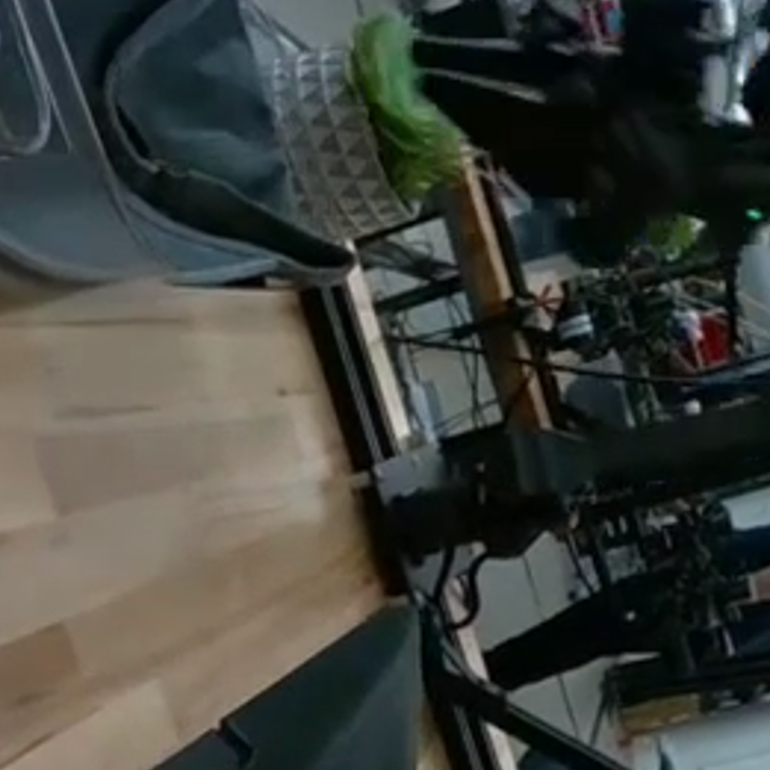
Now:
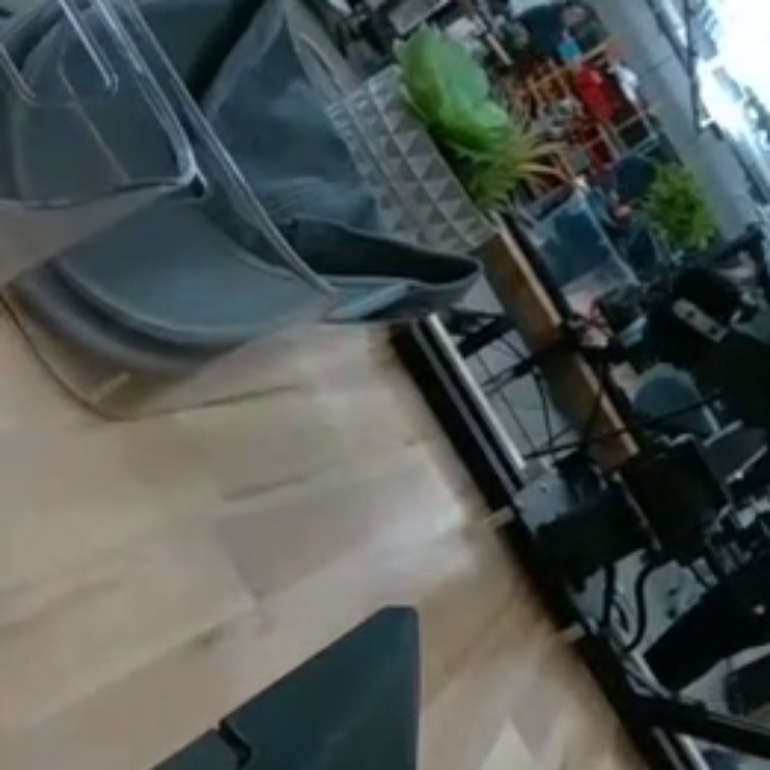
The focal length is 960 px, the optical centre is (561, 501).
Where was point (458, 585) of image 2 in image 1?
[294, 533]
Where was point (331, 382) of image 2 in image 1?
[219, 321]
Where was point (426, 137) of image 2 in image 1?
[362, 115]
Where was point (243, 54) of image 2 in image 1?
[173, 11]
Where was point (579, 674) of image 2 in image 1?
hidden
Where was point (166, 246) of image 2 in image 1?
[47, 178]
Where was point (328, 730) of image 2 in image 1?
on the gripper
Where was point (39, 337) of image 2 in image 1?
out of view
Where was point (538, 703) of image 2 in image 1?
hidden
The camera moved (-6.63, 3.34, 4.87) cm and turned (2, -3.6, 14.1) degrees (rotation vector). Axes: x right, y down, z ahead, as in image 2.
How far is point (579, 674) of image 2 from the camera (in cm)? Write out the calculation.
Same point in image 1: hidden, so can't triangulate
Depth ≈ 77.5 cm
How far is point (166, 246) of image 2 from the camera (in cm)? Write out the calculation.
Same point in image 1: (47, 178)
Lens distortion: small
Corrected for the turn = (47, 178) rotated by (-2, 3.6, -14.1) degrees = (70, 346)
Disparity in y = 346 - 246 = 100 px
Pixels from centre = 346 - 501 = -155 px
Depth = (focal length × move down - pixels from centre × move ahead) / disparity = (960 × 3.34 - (-155) × 4.87) / 100 = (3206.4 - (-754.85)) / 100 = 3961.25 / 100 = 39.6 cm
